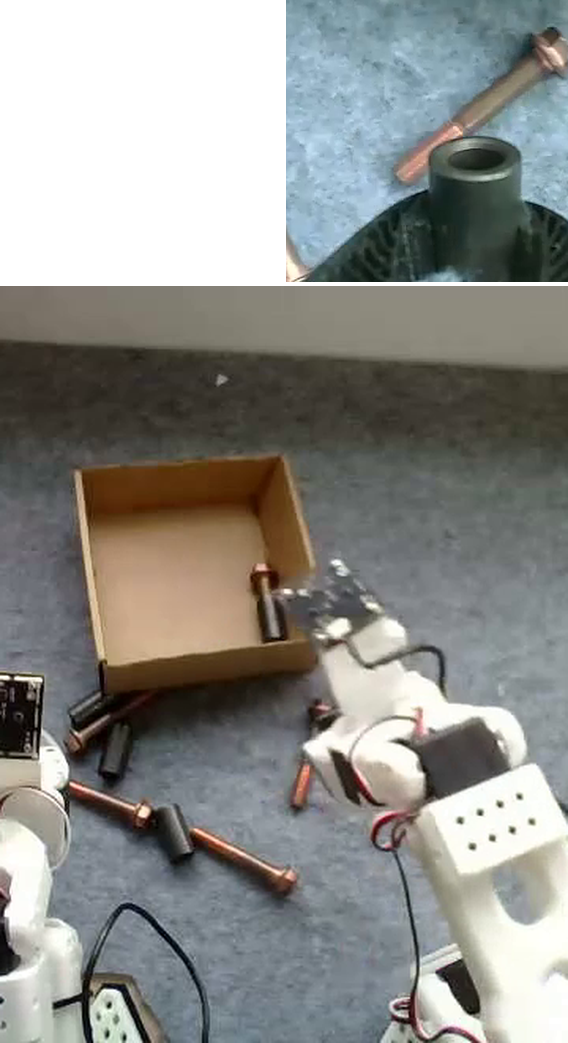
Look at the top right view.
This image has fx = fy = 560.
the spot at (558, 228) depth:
11.3 centimetres
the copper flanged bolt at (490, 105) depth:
19.2 centimetres
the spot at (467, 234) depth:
11.0 centimetres
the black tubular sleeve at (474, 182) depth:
10.6 centimetres
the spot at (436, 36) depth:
20.0 centimetres
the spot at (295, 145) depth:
20.6 centimetres
